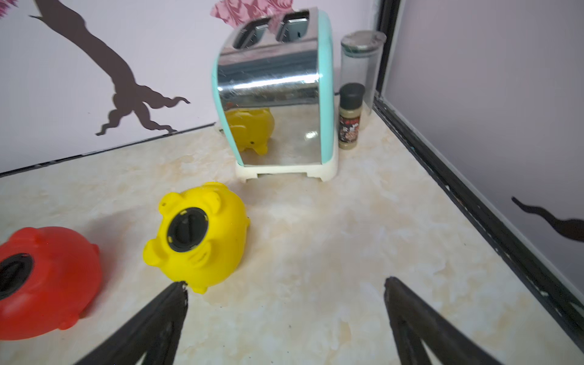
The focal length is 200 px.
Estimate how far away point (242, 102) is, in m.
0.27
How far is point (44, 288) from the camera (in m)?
0.21
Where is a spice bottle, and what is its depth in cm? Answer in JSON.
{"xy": [351, 92], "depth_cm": 33.8}
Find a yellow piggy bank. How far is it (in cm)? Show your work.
Pixel: (195, 250)
Endpoints: (161, 222), (243, 249)
Size in the image = sqrt((243 - 161)**2 + (249 - 222)**2) = 86 px
Actual size ~ 9.9 cm
Depth = focal length * actual size / size in the image = 200 * 9.9 / 86 = 23.0 cm
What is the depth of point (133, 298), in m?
0.28
